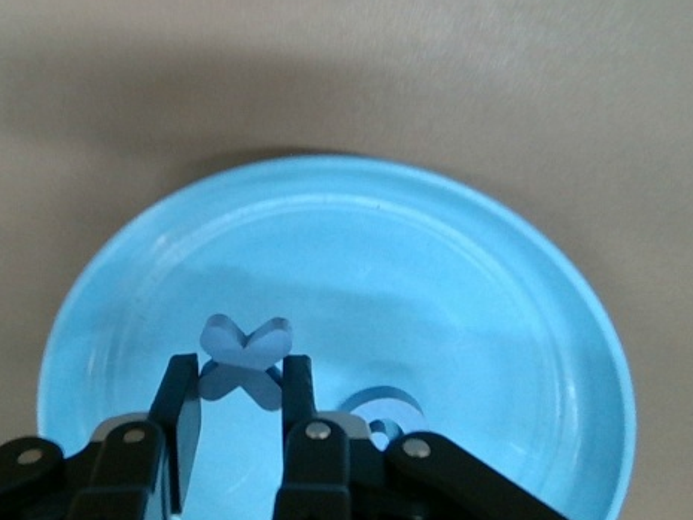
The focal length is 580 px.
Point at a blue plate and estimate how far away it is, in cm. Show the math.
Pixel: (415, 288)
Edges: (75, 285), (626, 366)
Size in pixels = sqrt((626 - 75)**2 + (366 - 285)**2) = 557 px
Real size ~ 17.4 cm
Depth = focal length * real size / size in pixels = 580 * 17.4 / 557 = 18.1 cm
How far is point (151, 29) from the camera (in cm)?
19.0
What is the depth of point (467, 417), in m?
0.205
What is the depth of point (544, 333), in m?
0.192
